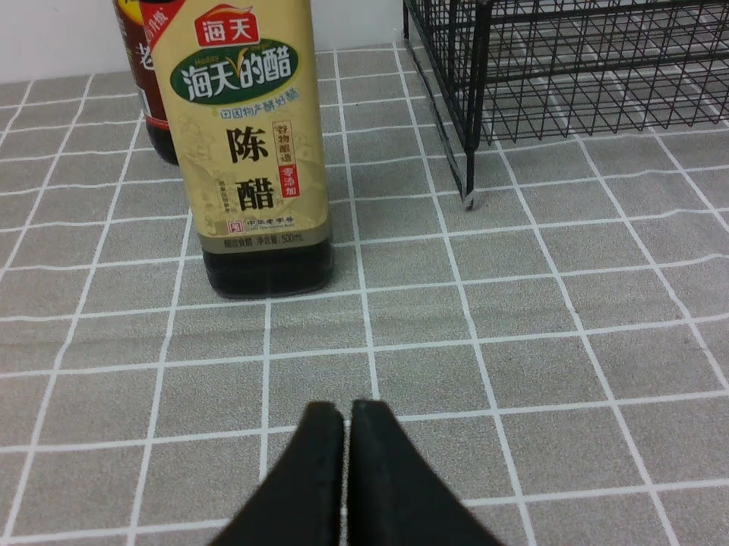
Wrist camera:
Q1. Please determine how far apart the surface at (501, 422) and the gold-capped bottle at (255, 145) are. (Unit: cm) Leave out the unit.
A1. 15.0

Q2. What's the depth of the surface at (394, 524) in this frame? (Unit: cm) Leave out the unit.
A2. 7.7

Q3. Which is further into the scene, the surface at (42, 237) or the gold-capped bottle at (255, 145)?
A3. surface at (42, 237)

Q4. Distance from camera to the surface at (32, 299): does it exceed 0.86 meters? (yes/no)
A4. no

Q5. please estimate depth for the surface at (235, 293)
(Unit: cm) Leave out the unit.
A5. 33.7

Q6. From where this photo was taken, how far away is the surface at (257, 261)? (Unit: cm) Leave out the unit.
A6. 31.9

